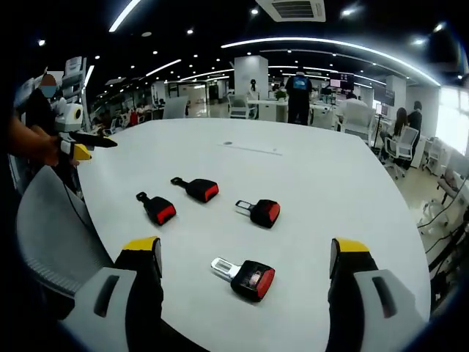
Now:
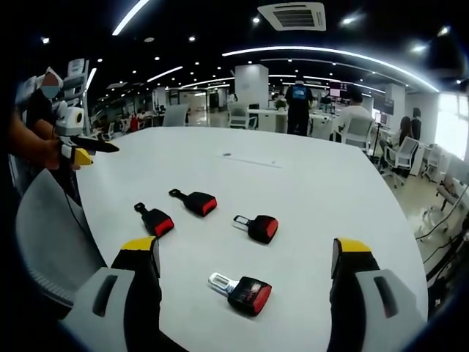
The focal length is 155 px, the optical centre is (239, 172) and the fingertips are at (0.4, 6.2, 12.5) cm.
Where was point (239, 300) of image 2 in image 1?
[242, 284]
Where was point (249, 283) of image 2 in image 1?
[252, 267]
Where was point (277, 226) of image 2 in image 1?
[279, 211]
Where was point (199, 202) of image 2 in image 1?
[201, 189]
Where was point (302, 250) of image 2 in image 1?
[304, 234]
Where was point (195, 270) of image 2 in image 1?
[197, 256]
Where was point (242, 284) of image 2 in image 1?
[245, 268]
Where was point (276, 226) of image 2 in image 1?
[278, 210]
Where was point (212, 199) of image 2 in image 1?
[214, 185]
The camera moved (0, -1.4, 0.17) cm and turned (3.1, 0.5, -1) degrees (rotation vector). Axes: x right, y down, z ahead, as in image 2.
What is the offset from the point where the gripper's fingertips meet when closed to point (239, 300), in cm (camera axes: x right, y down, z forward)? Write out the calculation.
In image 1: (242, 284)
Lens distortion: too large to triangulate
Depth: about 14.5 cm
Right of the camera: about 0.0 cm
Down from the camera: about 15.9 cm
From the fingertips = (right, down, depth) - fingertips = (0.0, 15.9, 14.5) - (0.4, 6.2, 12.5) = (-0.4, 9.7, 2.0) cm
Between the fingers? no
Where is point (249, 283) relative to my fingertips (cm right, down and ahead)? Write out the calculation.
In image 1: (252, 267)
Lens distortion: too large to triangulate
Depth: about 16.6 cm
Right of the camera: about 1.3 cm
Down from the camera: about 14.6 cm
From the fingertips = (right, down, depth) - fingertips = (1.3, 14.6, 16.6) - (0.4, 6.2, 12.5) = (0.9, 8.4, 4.1) cm
Between the fingers? no
